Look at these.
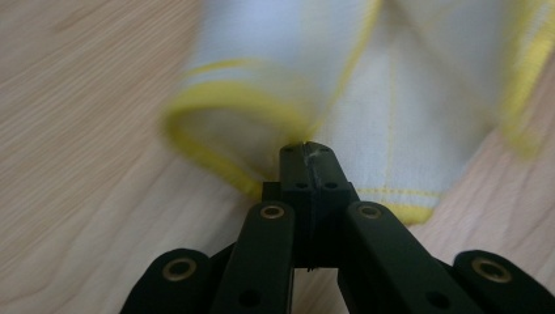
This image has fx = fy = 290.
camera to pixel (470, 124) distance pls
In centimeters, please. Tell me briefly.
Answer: About 11.8 centimeters from the camera.
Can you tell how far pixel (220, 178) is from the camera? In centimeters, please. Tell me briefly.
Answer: That's 11.2 centimeters.
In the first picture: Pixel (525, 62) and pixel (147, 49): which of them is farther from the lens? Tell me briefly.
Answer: Pixel (147, 49) is farther.
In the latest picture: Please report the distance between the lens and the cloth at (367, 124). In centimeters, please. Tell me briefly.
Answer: Maybe 11.2 centimeters.
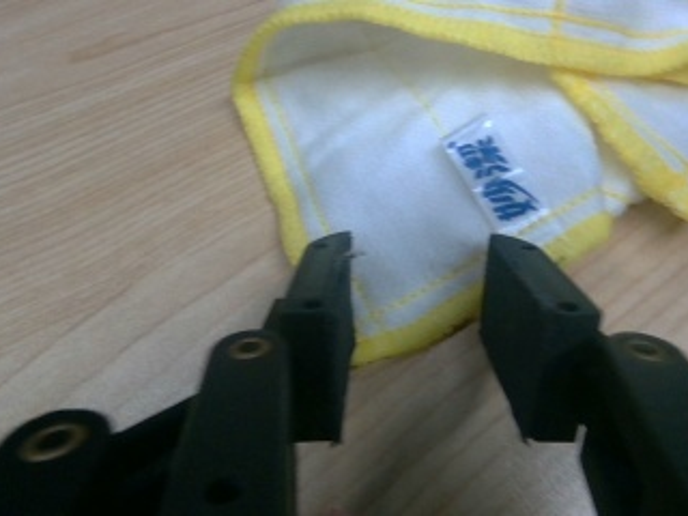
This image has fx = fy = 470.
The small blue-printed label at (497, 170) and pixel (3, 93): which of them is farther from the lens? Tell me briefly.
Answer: Looks like pixel (3, 93).
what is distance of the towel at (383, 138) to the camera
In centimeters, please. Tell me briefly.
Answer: Roughly 11.9 centimeters from the viewpoint.
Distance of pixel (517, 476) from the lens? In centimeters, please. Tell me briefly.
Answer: Its depth is about 9.3 centimeters.
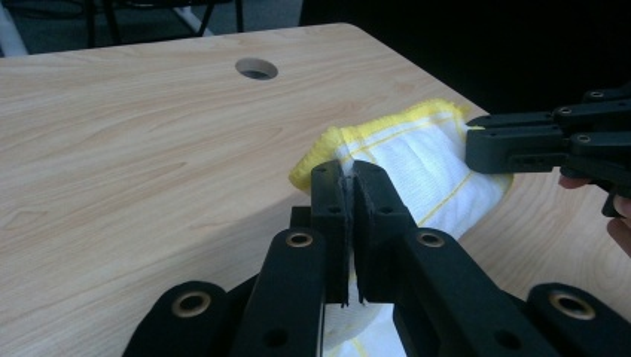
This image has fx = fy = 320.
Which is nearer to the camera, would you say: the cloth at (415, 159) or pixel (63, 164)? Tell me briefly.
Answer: That's the cloth at (415, 159).
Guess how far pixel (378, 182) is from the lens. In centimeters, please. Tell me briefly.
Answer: Maybe 9.4 centimeters.
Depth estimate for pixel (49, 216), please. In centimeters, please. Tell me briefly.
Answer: That's 20.1 centimeters.
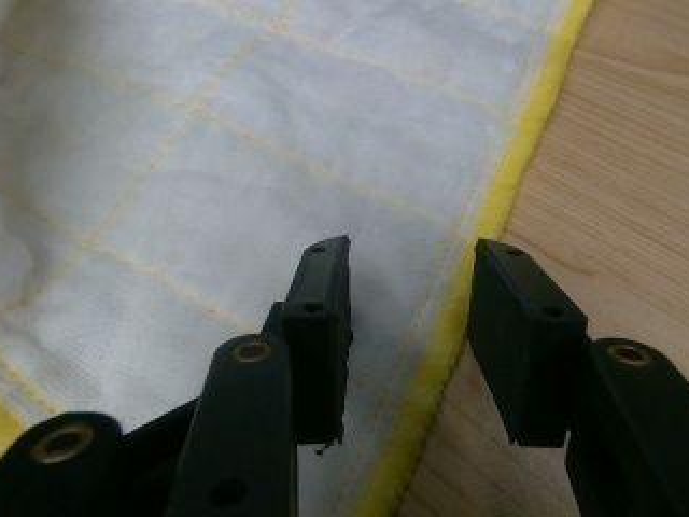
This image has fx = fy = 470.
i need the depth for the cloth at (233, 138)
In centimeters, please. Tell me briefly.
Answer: Somewhere near 13.7 centimeters.
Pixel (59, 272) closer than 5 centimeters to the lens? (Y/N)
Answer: N
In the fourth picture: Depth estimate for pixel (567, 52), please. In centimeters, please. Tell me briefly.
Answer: About 15.5 centimeters.
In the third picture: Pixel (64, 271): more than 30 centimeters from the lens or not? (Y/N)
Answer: N
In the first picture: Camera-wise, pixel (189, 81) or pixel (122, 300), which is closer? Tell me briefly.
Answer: Pixel (122, 300), it seems.
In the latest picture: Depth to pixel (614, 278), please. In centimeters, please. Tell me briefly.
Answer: Approximately 11.7 centimeters.
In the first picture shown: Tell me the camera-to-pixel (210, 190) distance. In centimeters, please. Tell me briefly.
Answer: The depth is 11.4 centimeters.
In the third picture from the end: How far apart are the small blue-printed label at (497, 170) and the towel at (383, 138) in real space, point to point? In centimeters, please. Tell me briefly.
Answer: Around 3.1 centimeters.
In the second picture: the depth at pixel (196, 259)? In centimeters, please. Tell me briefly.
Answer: I'd say 12.3 centimeters.
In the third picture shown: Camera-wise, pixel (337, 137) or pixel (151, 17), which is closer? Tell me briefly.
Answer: Pixel (337, 137) is closer.
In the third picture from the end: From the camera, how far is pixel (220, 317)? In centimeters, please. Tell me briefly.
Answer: Pixel (220, 317) sits about 11.5 centimeters away.
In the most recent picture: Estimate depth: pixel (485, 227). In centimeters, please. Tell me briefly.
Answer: 12.4 centimeters or so.
